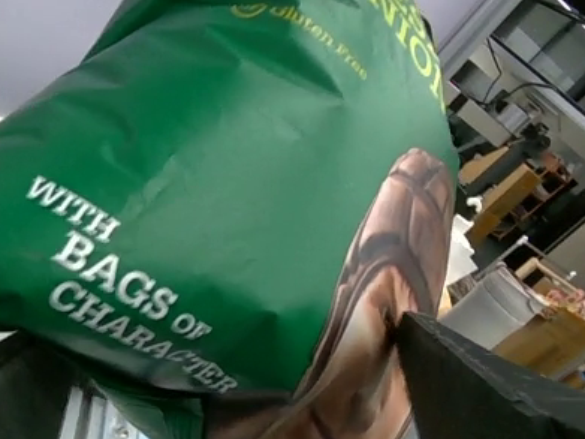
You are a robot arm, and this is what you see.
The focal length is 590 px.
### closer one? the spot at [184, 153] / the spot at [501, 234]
the spot at [184, 153]

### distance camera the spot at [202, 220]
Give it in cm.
10.9 centimeters

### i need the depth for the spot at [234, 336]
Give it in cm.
11.1 centimeters

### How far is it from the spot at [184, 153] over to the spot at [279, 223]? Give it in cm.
2.4 centimeters

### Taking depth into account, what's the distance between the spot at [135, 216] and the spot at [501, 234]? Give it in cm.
628.8 centimeters

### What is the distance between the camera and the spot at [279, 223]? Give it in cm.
12.0 centimeters

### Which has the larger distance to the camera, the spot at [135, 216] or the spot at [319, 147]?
the spot at [319, 147]

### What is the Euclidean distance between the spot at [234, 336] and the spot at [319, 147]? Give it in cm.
4.6 centimeters

